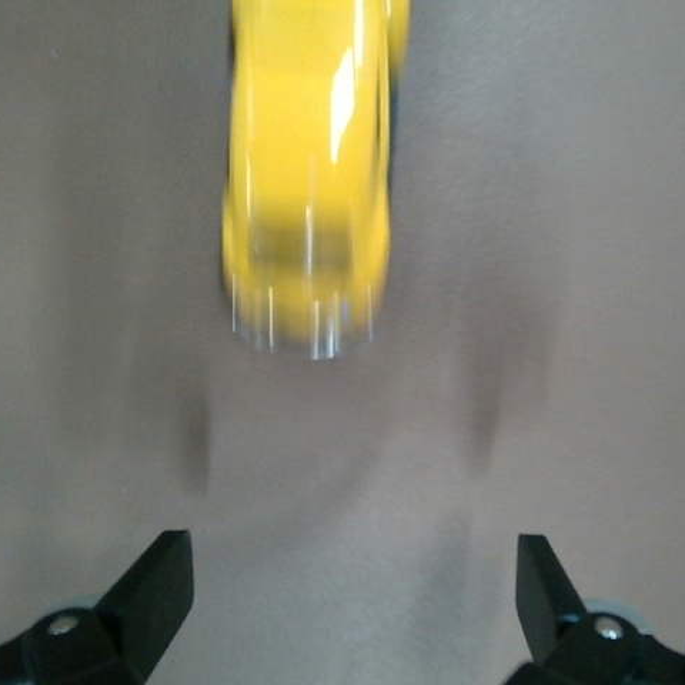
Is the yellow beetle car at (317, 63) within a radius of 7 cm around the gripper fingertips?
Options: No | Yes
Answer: No
